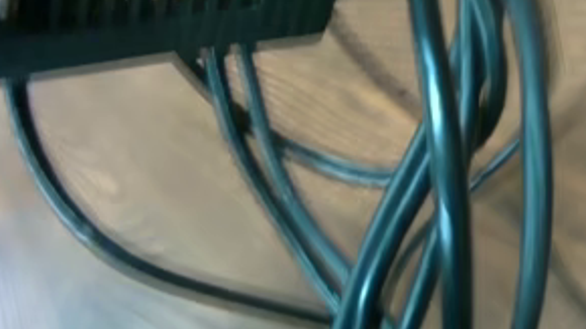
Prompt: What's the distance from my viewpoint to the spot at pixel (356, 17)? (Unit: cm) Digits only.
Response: 44.5

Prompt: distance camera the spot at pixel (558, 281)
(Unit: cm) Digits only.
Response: 24.9

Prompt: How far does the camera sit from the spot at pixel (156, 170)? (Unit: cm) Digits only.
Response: 58.3

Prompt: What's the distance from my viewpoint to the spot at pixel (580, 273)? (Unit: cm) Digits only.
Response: 24.3

